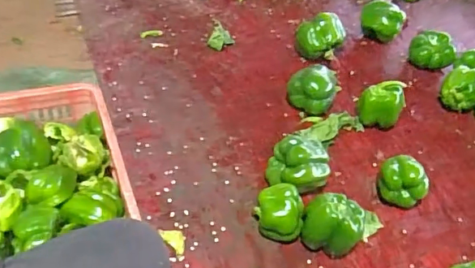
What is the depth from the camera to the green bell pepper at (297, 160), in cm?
66.1
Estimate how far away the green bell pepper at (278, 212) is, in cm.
61.0
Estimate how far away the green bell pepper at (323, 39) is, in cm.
89.4
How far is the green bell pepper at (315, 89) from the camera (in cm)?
79.1
